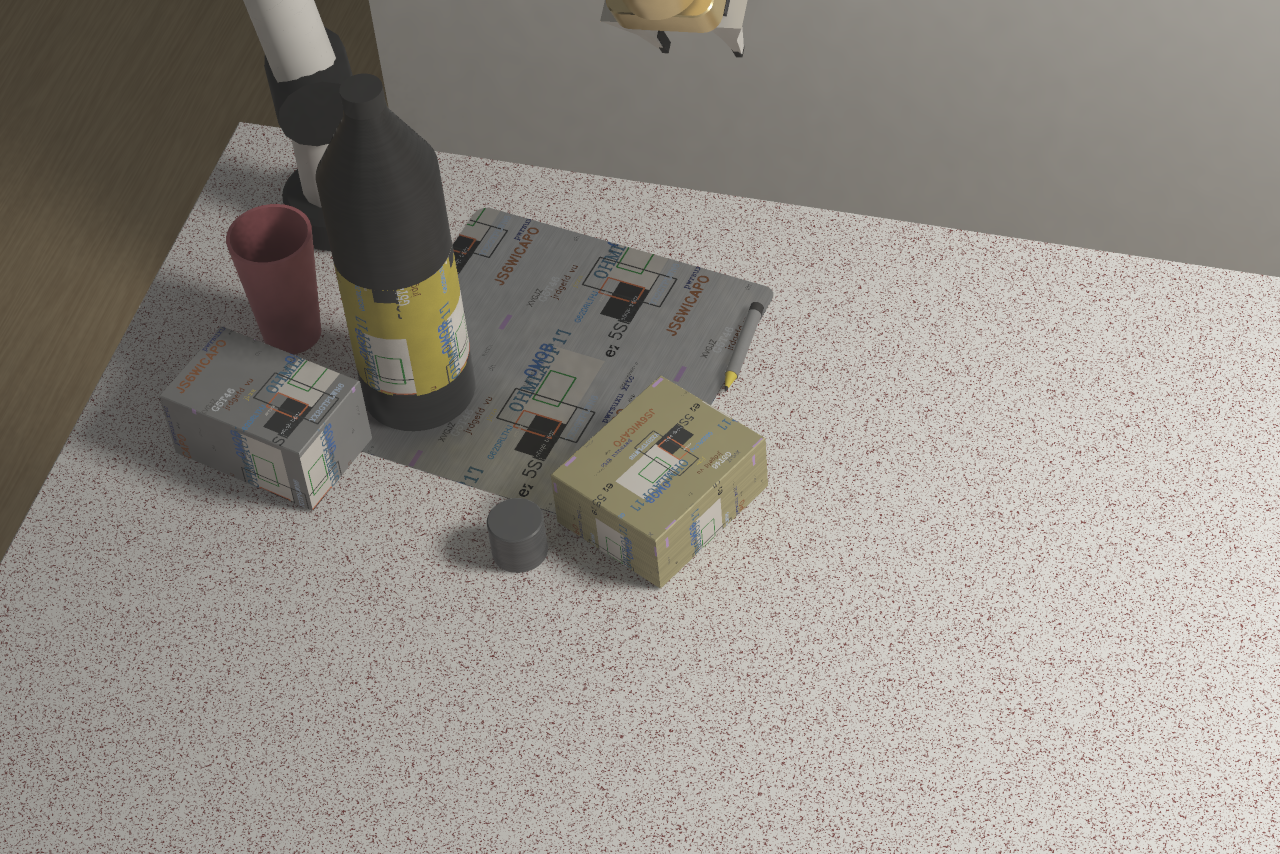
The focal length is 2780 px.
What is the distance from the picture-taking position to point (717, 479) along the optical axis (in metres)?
1.996

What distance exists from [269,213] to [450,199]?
0.647 ft

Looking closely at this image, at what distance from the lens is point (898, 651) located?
195.5cm

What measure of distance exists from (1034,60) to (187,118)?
143.4 cm

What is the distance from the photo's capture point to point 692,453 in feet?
6.607

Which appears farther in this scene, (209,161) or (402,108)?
(209,161)

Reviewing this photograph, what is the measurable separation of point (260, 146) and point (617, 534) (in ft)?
1.834

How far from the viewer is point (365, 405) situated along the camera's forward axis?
2140mm

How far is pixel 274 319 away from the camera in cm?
214.9

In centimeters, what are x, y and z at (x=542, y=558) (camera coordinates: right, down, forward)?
(-7.1, 9.6, 202.6)

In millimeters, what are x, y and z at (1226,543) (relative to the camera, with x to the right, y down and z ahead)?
(422, 84, 1998)

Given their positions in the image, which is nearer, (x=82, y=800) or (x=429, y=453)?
(x=82, y=800)

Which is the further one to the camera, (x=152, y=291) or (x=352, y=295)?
(x=152, y=291)

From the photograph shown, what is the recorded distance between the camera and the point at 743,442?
6.619ft

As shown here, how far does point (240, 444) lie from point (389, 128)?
28.3 cm

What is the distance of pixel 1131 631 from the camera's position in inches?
76.88

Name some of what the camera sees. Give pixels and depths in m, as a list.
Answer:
- cup [278,274]: 2.105 m
- cylinder [517,535]: 2.000 m

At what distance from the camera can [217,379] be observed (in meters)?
2.080
